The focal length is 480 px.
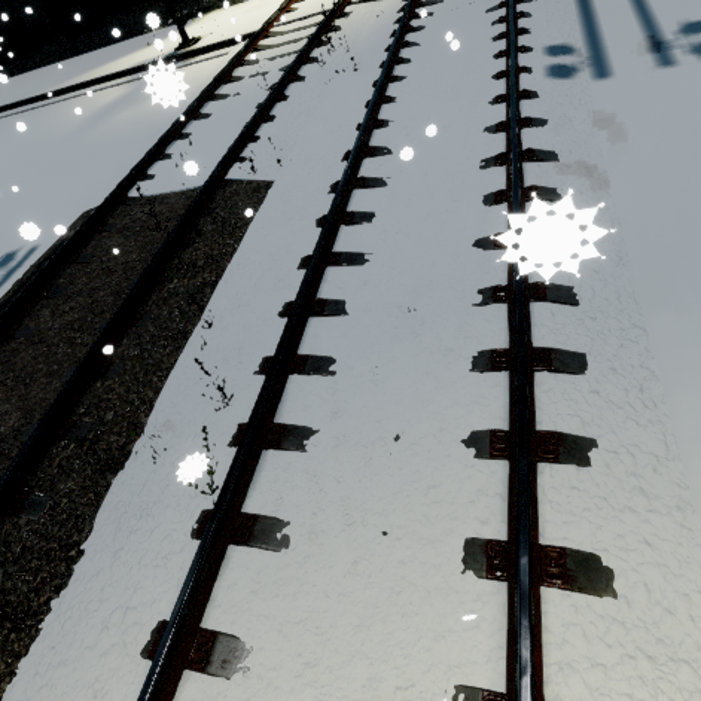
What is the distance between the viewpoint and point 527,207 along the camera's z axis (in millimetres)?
5191

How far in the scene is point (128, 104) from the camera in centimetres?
1337

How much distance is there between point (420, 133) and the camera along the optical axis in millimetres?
7100

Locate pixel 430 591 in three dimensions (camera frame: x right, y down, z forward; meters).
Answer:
(0.49, 1.48, 2.85)

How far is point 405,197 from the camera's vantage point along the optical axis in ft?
19.7

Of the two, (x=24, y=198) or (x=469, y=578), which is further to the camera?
(x=24, y=198)

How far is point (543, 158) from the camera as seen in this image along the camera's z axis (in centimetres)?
576

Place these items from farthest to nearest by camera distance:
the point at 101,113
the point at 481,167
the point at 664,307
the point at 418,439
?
the point at 101,113 > the point at 481,167 > the point at 664,307 > the point at 418,439

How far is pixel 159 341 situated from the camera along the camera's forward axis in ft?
18.1

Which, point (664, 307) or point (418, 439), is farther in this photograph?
point (664, 307)

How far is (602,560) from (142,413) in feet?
13.7

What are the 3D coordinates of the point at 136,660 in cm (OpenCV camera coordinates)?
(-142, 205, 300)

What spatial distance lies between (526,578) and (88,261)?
24.4 ft

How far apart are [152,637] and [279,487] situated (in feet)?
4.24

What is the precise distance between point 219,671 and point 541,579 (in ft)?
6.64

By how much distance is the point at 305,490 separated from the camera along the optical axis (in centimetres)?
356

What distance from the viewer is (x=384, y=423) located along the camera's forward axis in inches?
150

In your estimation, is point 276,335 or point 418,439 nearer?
point 418,439

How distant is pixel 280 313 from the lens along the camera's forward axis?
199 inches

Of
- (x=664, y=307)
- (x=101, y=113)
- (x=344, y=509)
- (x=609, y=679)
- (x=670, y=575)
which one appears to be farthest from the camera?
(x=101, y=113)

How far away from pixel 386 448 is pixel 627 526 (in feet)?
5.34

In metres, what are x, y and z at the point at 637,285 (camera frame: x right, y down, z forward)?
(2.53, -0.56, 4.33)

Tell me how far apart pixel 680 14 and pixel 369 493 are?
8.97m
